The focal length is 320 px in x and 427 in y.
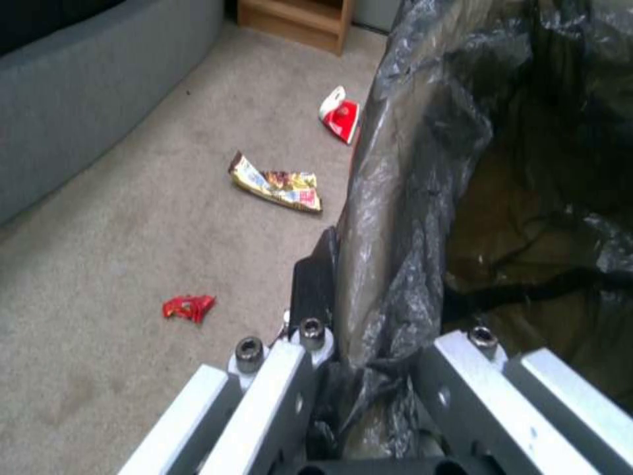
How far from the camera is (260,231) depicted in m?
0.611

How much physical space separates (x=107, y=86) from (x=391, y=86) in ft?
2.182

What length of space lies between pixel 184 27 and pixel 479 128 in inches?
33.80

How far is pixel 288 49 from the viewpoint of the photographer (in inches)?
43.53

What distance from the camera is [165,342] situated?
1.493 ft

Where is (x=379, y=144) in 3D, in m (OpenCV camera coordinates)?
(0.025, -0.029, 0.126)

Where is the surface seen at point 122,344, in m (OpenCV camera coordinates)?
(-0.261, 0.101, 0.438)

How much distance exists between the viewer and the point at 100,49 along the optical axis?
572 millimetres

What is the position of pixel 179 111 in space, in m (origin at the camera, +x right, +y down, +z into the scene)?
(-0.329, -0.244, 0.783)

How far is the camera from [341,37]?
3.687 feet

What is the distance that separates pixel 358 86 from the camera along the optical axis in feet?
3.394

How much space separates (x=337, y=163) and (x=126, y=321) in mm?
505

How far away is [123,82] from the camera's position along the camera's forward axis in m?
0.647

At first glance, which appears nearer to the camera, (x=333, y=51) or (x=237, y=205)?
(x=237, y=205)

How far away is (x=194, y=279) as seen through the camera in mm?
524

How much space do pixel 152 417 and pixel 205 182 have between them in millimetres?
364

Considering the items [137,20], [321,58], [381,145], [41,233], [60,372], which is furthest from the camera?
[321,58]

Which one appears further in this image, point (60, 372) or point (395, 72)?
point (60, 372)

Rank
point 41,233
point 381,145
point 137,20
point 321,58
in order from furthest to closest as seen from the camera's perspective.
point 321,58
point 137,20
point 41,233
point 381,145

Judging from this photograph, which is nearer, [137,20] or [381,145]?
[381,145]

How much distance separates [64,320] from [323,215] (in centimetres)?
44.0

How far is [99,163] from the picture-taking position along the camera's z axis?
24.77 inches

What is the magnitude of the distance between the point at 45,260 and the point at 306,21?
95.9 centimetres
